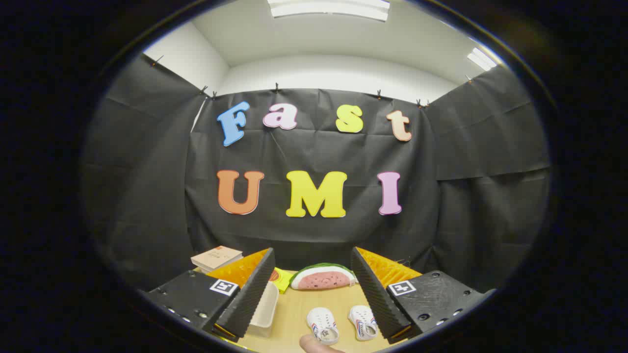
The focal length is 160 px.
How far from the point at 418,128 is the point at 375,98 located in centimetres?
44.0

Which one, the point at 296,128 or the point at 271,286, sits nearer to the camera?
the point at 271,286

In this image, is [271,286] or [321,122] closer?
[271,286]

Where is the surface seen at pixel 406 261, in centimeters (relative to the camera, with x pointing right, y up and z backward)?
(61.6, -64.9, -83.7)

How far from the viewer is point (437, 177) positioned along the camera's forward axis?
0.921 metres

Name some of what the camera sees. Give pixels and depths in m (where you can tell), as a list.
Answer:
- watermelon-slice toy (323,277): 0.549 m
- pale storage box (264,310)
- wooden table (299,303)

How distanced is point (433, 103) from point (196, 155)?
1.913 m

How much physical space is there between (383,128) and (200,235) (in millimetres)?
1537

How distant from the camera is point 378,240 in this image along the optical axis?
87.2 centimetres

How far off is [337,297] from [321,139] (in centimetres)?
98.0

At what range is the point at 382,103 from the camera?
1035 millimetres

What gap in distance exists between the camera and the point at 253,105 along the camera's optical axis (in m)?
0.984

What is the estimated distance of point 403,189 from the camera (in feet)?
3.016

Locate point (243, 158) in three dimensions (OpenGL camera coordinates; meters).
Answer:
(-0.482, 0.159, -0.921)

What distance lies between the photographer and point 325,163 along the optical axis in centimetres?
93.1

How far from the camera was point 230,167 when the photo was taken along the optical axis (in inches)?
35.68

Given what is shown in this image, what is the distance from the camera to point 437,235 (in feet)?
2.695

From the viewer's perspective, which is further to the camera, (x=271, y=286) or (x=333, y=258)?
(x=333, y=258)
